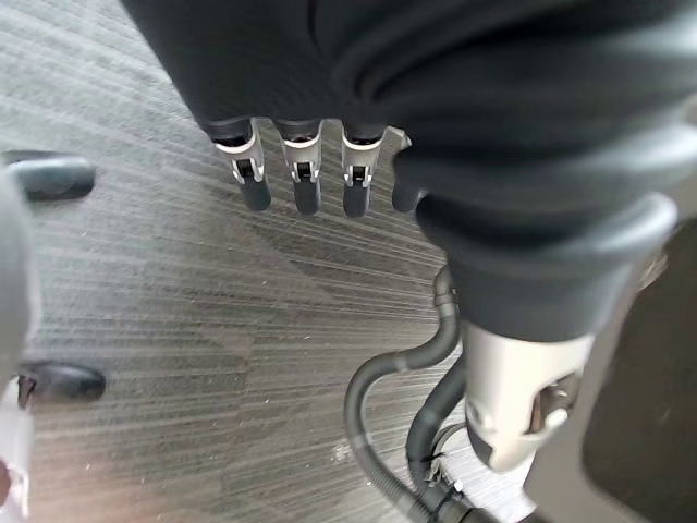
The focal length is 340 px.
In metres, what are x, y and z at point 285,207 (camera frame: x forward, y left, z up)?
(0.728, 0.145, 0.155)

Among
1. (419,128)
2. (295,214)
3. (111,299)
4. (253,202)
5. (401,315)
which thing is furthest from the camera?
(401,315)

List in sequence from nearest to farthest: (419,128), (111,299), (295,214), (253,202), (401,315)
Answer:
(419,128) < (253,202) < (111,299) < (295,214) < (401,315)

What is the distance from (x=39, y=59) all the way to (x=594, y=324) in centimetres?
69.3

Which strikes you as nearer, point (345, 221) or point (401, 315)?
point (345, 221)

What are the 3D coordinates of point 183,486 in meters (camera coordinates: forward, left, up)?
(0.752, 0.375, -0.459)

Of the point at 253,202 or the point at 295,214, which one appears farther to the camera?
the point at 295,214

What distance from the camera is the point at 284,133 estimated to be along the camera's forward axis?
0.14 metres

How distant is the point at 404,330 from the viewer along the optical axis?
1.06m

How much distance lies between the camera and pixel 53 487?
1.978 feet

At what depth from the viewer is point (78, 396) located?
0.59 meters

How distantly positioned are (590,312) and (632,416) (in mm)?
253

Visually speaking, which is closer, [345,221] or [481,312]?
[481,312]

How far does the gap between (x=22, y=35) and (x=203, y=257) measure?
38.7 centimetres

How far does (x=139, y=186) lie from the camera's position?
22.35 inches

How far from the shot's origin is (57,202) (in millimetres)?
514

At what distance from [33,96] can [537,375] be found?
0.68 meters

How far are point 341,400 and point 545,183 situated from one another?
995 mm

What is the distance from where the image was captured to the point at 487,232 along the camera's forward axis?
6.2 centimetres

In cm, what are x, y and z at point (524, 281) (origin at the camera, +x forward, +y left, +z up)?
(6.1, -3.1, 0.0)

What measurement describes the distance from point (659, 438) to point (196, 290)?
2.232 ft

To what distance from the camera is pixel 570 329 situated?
0.214 feet

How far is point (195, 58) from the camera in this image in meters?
0.07
